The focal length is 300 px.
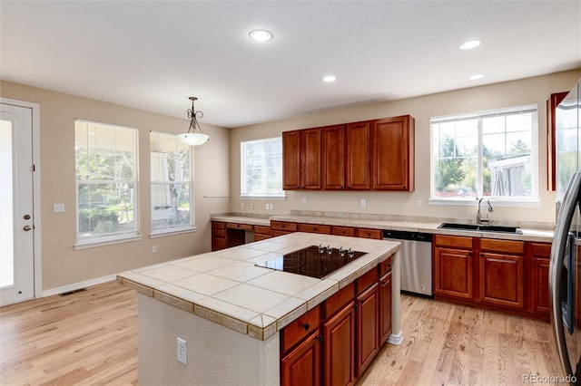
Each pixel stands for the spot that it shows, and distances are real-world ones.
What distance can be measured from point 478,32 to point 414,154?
1.94 m

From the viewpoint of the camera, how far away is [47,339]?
109 inches

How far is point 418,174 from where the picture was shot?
4.23 m

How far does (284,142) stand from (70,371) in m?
4.02

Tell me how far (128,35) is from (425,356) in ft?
11.8

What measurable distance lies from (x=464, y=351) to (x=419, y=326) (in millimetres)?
481

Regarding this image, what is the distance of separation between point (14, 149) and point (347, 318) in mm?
4215

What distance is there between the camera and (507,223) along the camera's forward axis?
143 inches

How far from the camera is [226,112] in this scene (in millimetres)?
5066

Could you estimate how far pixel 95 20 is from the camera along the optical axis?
2262mm

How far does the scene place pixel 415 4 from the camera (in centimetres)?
208

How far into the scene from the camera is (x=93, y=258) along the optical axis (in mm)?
4277

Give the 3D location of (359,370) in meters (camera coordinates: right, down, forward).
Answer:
(0.46, 1.18, 1.99)

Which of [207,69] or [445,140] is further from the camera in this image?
[445,140]

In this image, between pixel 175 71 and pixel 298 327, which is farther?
pixel 175 71

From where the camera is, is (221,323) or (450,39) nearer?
(221,323)

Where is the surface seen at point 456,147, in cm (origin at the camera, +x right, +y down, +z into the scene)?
(222, -61, 402)

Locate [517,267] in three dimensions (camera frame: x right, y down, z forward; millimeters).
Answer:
(2356, 776, 3109)

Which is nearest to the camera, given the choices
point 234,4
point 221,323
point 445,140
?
point 221,323

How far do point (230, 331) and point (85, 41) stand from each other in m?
2.74

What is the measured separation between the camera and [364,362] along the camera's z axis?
2084mm

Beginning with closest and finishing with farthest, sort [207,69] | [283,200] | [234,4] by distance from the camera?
[234,4] < [207,69] < [283,200]

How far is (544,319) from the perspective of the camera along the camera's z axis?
3.06m
